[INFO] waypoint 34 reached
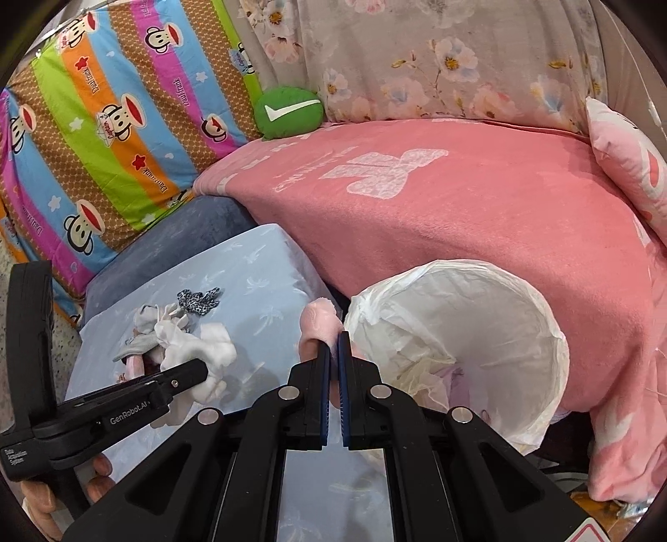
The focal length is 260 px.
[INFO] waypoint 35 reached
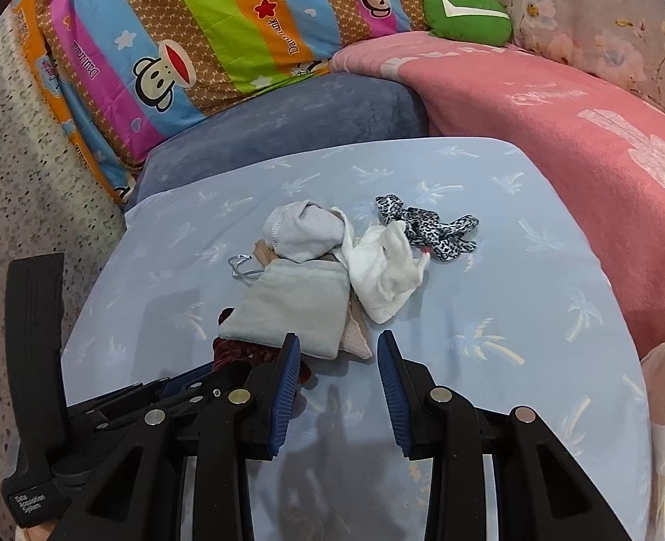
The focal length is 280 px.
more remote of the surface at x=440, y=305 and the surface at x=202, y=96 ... the surface at x=202, y=96
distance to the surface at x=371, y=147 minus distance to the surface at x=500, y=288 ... 6.8 inches
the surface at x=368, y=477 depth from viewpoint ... 5.4 inches
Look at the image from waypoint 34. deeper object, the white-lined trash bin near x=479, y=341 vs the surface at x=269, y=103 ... the surface at x=269, y=103
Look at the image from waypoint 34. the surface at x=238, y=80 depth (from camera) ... 36.1 inches
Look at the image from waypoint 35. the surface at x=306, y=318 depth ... 6.9 inches
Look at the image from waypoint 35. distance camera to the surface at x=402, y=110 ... 23.4 inches
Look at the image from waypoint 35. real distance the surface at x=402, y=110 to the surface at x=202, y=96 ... 23.1 inches
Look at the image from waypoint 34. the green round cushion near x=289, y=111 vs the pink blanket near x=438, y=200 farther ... the green round cushion
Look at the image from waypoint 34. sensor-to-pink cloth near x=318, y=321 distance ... 4.9 inches
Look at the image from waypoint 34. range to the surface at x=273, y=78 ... 39.9 inches
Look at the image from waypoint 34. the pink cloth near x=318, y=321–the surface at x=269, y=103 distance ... 52.0 inches
